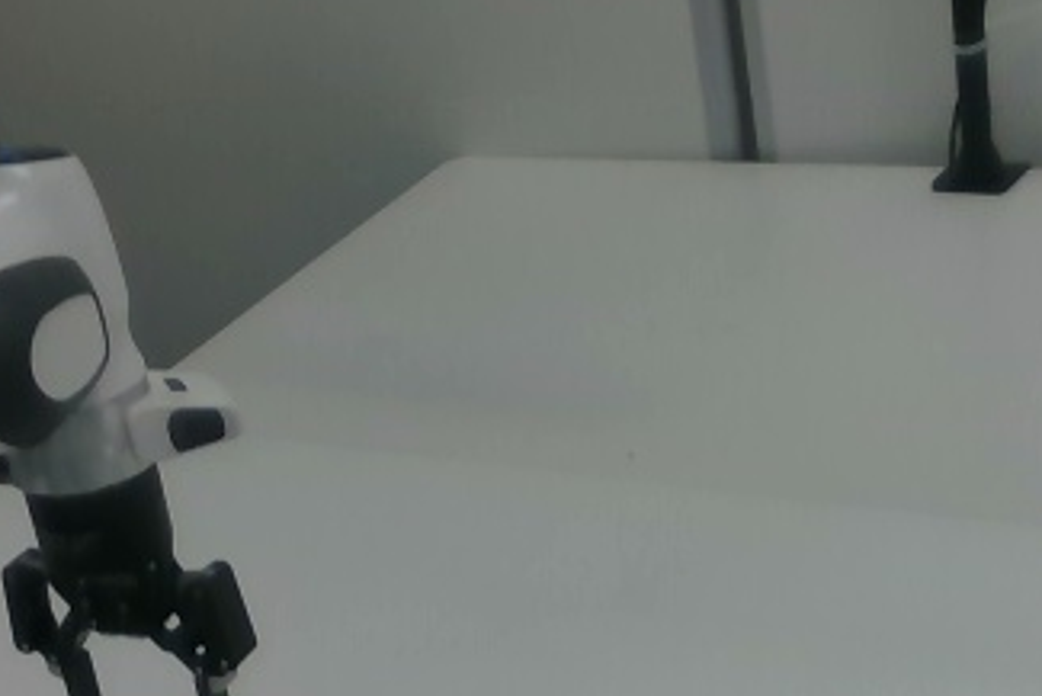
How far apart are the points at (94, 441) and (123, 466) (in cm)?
2.3
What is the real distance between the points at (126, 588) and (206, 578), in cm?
5.2
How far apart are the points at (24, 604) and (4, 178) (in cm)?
28.0
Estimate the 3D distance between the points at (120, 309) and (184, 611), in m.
0.191
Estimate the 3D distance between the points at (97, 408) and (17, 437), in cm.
8.9
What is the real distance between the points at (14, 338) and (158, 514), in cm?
19.0
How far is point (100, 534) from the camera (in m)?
1.083
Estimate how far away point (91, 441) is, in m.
1.053
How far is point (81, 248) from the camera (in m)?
1.017
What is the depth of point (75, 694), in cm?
118.1
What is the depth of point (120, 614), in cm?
112.4
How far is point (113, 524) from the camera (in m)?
1.085
